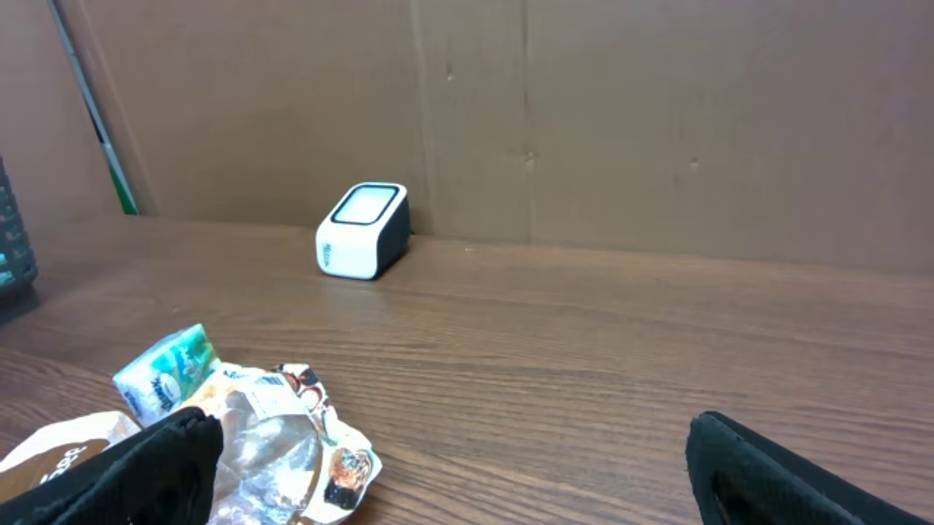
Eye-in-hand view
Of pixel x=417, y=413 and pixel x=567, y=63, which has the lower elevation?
Pixel x=417, y=413.
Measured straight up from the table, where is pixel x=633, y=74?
~21 centimetres.
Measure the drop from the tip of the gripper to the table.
~19 centimetres.
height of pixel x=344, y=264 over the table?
~2 centimetres.
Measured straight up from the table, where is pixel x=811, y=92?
~19 centimetres.
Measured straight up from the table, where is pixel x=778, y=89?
~19 centimetres.
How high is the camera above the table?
~26 centimetres.
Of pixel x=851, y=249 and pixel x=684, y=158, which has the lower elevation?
Pixel x=851, y=249.
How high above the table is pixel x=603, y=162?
~11 centimetres.
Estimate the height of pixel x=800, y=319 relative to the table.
~0 centimetres.
